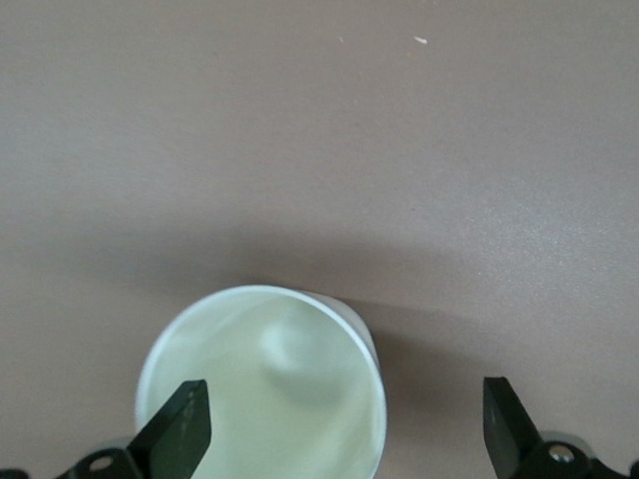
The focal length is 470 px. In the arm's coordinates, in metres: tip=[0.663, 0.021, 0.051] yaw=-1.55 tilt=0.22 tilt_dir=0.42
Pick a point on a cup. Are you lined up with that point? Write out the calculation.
Cup: pixel (284, 358)
Going straight down, the gripper lands at: (363, 354)
Gap right in the image: about -0.036 m
Gap up in the image: about -0.001 m
Image right, in the arm's axes = (cos(yaw), sin(yaw)) = (cos(-1.55), sin(-1.55)) = (0.021, -1.000)
Image up, in the arm's axes = (-sin(yaw), cos(yaw)) = (1.000, 0.021)
Move = gap right * image right + gap up * image up = -0.036 * (0.021, -1.000) + (-0.001) * (1.000, 0.021) = (-0.002, 0.036) m
New position = tip + move = (0.663, 0.021) + (-0.002, 0.036) = (0.661, 0.057) m
Distance to move = sqrt((-0.002)^2 + 0.036^2) = 0.036 m
Lined up (within 0.02 m)? 0.036 >= 0.02, so no
